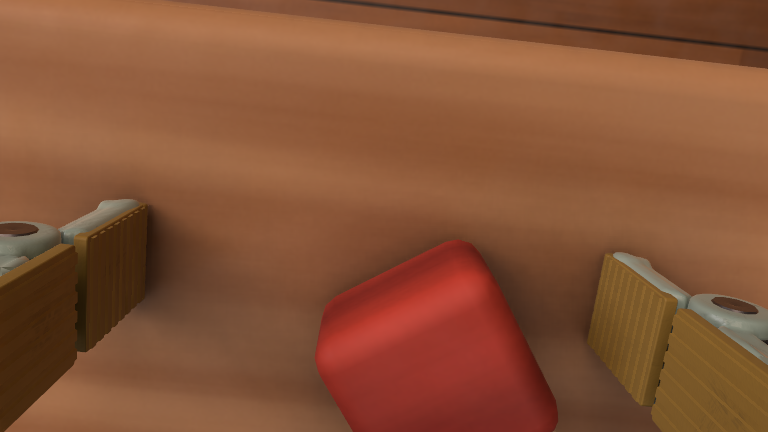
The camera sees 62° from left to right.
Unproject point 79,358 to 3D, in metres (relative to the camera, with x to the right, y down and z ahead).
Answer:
(-0.102, 0.048, 0.214)

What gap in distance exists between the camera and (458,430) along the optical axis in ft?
0.567

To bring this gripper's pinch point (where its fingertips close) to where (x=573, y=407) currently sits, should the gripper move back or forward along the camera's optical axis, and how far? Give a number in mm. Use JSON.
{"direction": "forward", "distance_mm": 23}

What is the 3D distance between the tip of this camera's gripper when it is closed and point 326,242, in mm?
22

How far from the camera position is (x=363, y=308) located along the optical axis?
18.0 centimetres

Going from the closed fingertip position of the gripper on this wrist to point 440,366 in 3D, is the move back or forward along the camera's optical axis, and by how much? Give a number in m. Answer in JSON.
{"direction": "back", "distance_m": 0.030}

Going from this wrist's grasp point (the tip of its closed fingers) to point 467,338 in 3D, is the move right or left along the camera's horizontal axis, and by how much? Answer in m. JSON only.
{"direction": "right", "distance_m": 0.025}

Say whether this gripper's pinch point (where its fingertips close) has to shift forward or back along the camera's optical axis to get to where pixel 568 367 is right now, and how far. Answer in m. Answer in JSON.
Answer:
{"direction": "forward", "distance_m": 0.020}

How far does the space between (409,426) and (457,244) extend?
55 millimetres

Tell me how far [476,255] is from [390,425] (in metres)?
0.053

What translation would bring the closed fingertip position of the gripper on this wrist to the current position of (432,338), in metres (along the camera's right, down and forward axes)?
(0.015, 0.010, -0.032)

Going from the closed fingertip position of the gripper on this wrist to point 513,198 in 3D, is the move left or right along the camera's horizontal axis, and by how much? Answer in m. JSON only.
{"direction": "right", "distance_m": 0.044}

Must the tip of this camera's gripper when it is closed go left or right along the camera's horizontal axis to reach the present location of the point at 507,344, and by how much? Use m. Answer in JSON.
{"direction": "right", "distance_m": 0.035}

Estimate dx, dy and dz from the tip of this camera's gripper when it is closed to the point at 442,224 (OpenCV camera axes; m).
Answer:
(0.022, -0.019, 0.007)

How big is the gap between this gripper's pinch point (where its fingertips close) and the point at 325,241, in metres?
0.022

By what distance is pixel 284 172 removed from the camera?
0.659 ft

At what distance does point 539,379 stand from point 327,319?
6.2cm

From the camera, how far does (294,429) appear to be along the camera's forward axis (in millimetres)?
222

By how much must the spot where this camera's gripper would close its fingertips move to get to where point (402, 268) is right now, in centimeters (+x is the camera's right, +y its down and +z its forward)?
(0.8, -0.6, -0.3)

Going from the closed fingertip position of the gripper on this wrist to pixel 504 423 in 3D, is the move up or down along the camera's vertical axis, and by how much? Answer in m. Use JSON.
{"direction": "down", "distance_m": 0.034}
